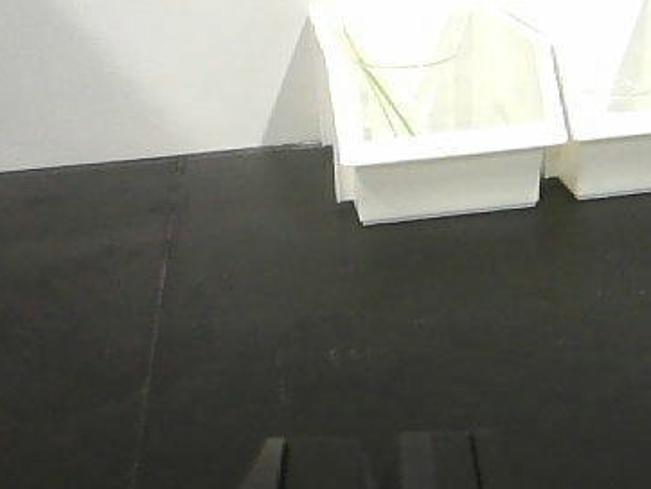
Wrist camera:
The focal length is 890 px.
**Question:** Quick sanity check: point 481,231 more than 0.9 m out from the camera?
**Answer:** No

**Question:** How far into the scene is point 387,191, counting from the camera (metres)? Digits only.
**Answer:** 0.621

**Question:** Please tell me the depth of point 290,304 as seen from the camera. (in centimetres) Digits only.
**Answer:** 53.9

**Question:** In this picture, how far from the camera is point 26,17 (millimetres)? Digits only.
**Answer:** 761

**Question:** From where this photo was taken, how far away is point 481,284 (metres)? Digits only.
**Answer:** 0.540

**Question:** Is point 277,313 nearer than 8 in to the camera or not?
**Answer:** No

